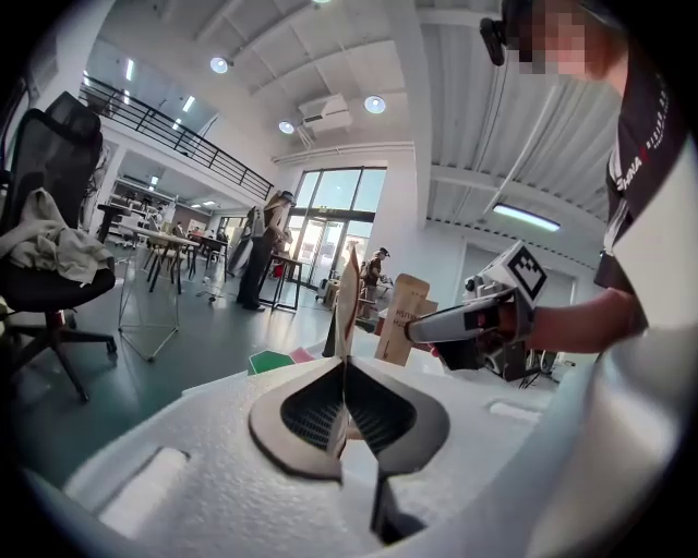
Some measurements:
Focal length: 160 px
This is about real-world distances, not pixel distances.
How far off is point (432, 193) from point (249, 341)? About 347 centimetres
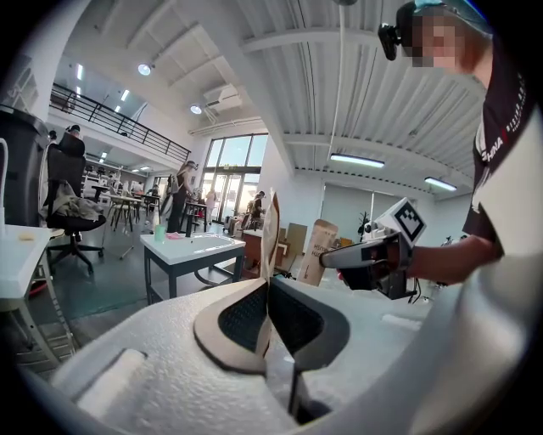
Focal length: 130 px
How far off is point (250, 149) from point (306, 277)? About 610 centimetres
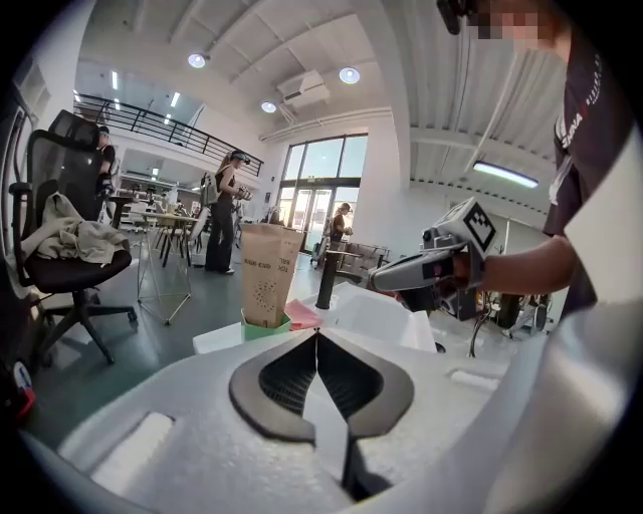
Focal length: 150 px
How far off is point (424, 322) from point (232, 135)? About 744 centimetres
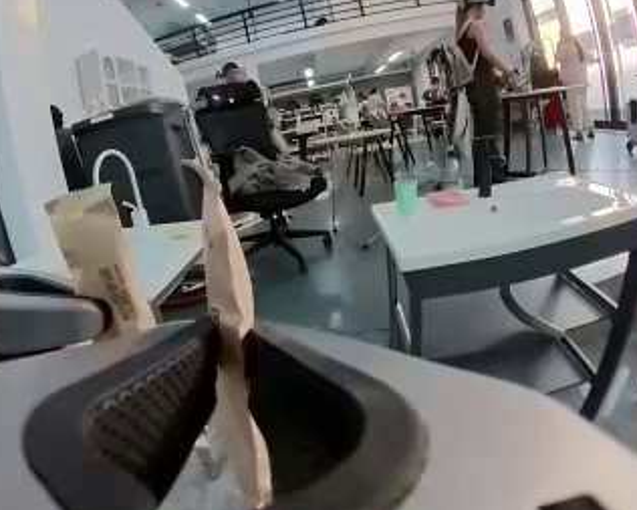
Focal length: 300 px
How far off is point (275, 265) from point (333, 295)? About 51 centimetres
